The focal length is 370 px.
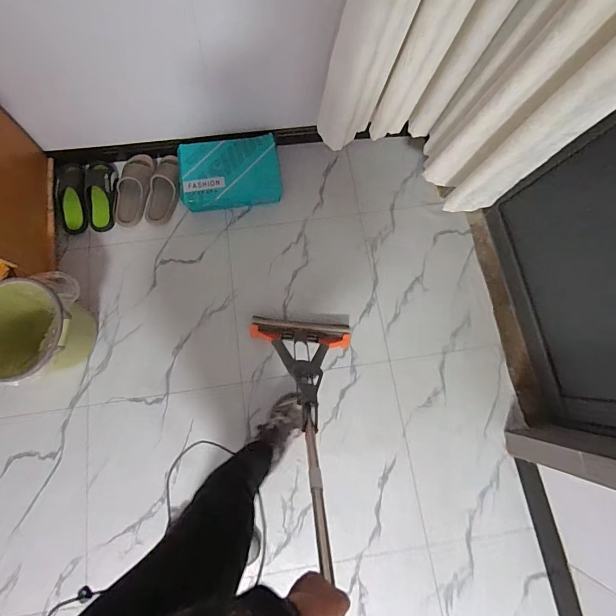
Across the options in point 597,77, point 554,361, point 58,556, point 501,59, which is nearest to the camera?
point 597,77

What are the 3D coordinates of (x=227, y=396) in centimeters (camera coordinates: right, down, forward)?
(-26.7, 26.8, 120.5)

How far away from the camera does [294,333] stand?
1201mm

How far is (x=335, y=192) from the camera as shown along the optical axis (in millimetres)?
1353

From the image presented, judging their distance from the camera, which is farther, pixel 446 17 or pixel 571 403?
pixel 571 403

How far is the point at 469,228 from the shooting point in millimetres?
1365

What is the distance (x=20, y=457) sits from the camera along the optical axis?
1.085 m

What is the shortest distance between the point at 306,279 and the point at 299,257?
8.3 cm

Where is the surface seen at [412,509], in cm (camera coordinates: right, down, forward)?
(29.3, 58.1, 124.1)

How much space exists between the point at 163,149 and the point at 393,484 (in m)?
1.376

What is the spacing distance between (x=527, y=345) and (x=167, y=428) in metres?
1.187

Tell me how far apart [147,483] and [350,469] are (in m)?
0.608

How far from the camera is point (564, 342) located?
122.7 cm

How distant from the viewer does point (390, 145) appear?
4.604ft

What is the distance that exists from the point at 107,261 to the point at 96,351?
12.06 inches

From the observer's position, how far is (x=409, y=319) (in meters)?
1.325

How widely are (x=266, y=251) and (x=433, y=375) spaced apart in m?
0.686

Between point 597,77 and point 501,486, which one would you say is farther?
point 501,486

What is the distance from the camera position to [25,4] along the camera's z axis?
0.833 metres

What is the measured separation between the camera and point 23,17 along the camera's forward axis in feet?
2.799

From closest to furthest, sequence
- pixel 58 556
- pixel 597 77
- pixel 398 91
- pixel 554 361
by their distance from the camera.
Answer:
1. pixel 597 77
2. pixel 398 91
3. pixel 58 556
4. pixel 554 361

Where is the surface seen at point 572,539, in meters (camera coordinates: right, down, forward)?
(0.676, 0.586, 1.154)

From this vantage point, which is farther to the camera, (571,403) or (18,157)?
(571,403)
